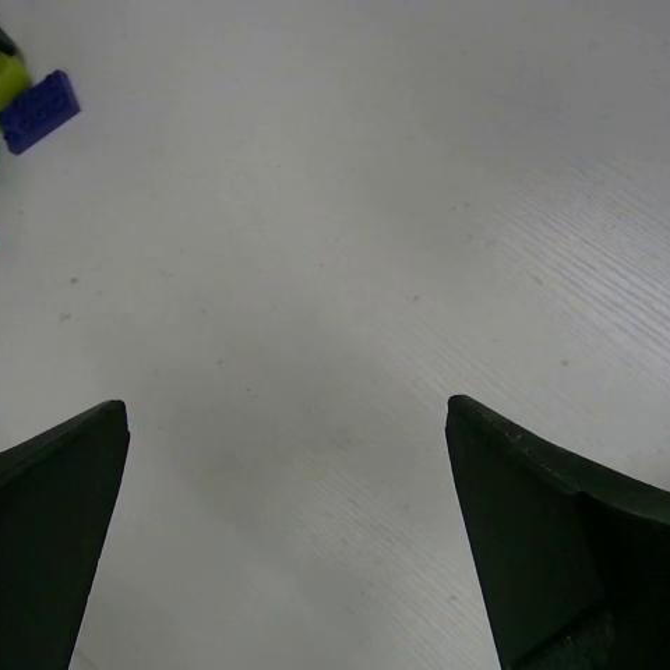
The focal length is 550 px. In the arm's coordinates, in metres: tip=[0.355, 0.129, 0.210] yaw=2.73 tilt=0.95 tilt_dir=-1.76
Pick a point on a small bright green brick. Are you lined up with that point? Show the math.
Small bright green brick: pixel (3, 77)
Where the gripper would land if lowered vertically: (392, 384)
Error right in the image ≈ -0.266 m
Error up in the image ≈ 0.218 m
Image right, in the arm's axes = (cos(yaw), sin(yaw)) = (cos(2.73), sin(2.73)) = (-0.916, 0.400)
Image up, in the arm's axes = (-sin(yaw), cos(yaw)) = (-0.400, -0.916)
Move = error right × image right + error up × image up = -0.266 × (-0.916, 0.400) + 0.218 × (-0.400, -0.916) = (0.156, -0.306) m
Goal = tip + move = (0.355, 0.129) + (0.156, -0.306) = (0.511, -0.177) m
Distance to move = √(0.156² + (-0.306)²) = 0.343 m
Lined up (within 0.02 m)? 0.343 ≥ 0.02, so no
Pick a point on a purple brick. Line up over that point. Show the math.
Purple brick: pixel (46, 105)
Where the gripper would land if lowered vertically: (392, 384)
Error right in the image ≈ -0.239 m
Error up in the image ≈ 0.198 m
Image right, in the arm's axes = (cos(yaw), sin(yaw)) = (cos(2.73), sin(2.73)) = (-0.916, 0.400)
Image up, in the arm's axes = (-sin(yaw), cos(yaw)) = (-0.400, -0.916)
Move = error right × image right + error up × image up = -0.239 × (-0.916, 0.400) + 0.198 × (-0.400, -0.916) = (0.140, -0.277) m
Goal = tip + move = (0.355, 0.129) + (0.140, -0.277) = (0.495, -0.148) m
Distance to move = √(0.140² + (-0.277)²) = 0.310 m
Lined up before moving (within 0.02 m)? 0.310 ≥ 0.02, so no
